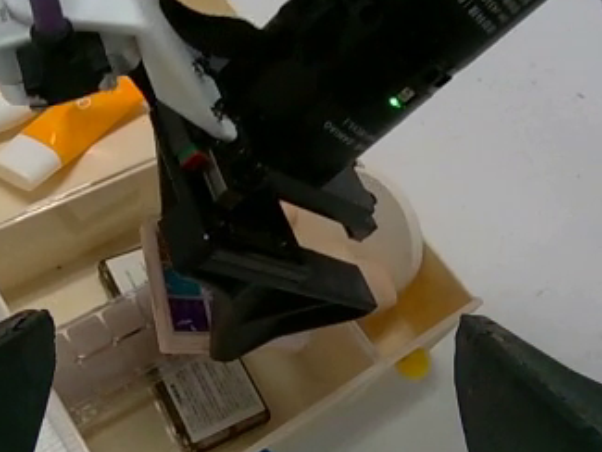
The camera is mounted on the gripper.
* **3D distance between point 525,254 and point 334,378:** 19.3 cm
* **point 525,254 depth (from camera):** 53.1 cm
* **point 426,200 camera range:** 53.5 cm
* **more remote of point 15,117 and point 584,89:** point 584,89
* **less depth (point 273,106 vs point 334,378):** point 273,106
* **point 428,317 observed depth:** 43.7 cm
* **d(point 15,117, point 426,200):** 28.9 cm
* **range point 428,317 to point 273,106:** 23.5 cm
